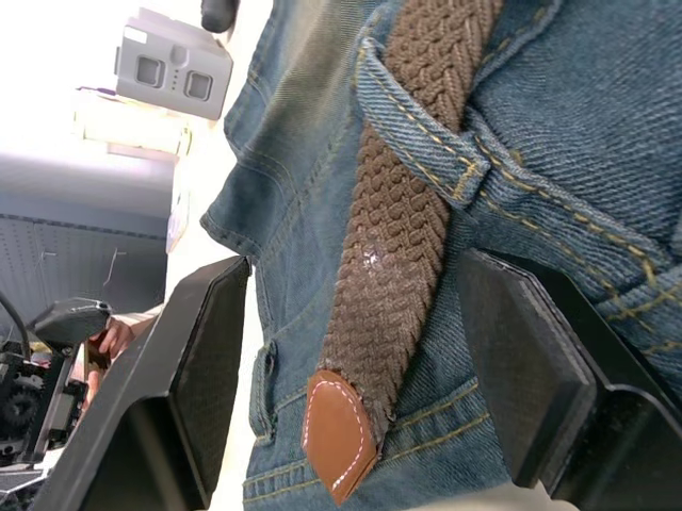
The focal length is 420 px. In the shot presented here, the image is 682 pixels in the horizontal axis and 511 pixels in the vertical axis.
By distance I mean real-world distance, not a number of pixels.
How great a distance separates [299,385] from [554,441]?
0.131 m

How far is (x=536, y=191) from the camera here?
0.081 meters

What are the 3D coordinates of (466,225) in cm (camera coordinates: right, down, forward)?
(3.0, -0.6, 9.8)

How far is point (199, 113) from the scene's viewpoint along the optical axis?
1.835 feet

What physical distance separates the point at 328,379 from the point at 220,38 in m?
0.642

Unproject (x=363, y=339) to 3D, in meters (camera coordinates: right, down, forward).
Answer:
(0.007, 0.024, 0.114)

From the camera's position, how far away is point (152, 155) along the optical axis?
2.755ft

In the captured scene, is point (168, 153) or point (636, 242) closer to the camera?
point (636, 242)

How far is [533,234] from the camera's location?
0.277ft

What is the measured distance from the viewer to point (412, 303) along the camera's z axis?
0.342 ft

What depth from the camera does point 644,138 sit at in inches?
2.78

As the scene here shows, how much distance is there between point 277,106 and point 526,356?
0.627 feet

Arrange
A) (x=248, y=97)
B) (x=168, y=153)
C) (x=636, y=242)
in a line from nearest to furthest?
(x=636, y=242) < (x=248, y=97) < (x=168, y=153)

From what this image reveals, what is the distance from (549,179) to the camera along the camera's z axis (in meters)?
0.082

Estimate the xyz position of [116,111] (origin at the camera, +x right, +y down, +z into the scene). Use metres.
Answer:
(-0.401, -0.252, 0.745)

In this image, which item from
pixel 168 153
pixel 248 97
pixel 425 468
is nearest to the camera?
pixel 425 468

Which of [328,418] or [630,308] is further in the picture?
[328,418]

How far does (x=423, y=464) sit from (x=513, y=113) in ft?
0.273

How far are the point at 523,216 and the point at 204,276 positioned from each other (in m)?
0.066

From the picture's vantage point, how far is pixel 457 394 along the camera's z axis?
9.7cm

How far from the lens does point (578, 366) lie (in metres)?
0.058

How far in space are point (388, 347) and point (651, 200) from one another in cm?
6.6

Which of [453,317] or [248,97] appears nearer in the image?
[453,317]
